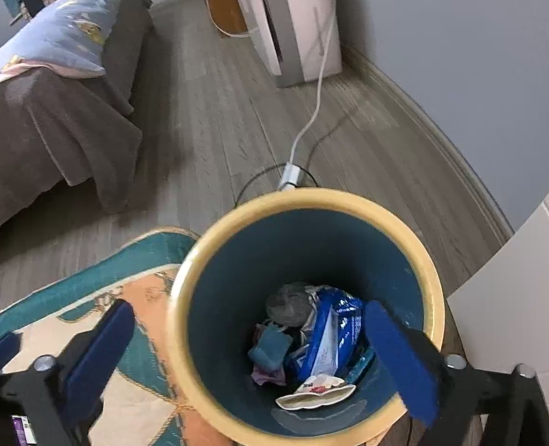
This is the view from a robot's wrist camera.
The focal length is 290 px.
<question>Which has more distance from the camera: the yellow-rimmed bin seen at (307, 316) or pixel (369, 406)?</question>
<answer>The yellow-rimmed bin seen at (307, 316).</answer>
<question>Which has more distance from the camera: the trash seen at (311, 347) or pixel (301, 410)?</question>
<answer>The trash seen at (311, 347).</answer>
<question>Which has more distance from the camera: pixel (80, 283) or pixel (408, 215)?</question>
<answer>Pixel (408, 215).</answer>
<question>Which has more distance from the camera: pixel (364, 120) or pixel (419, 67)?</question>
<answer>Pixel (364, 120).</answer>
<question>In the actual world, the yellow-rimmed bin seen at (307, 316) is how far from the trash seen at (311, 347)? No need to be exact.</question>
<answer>Approx. 56 mm.</answer>
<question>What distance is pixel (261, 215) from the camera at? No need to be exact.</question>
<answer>Approx. 305 mm.</answer>
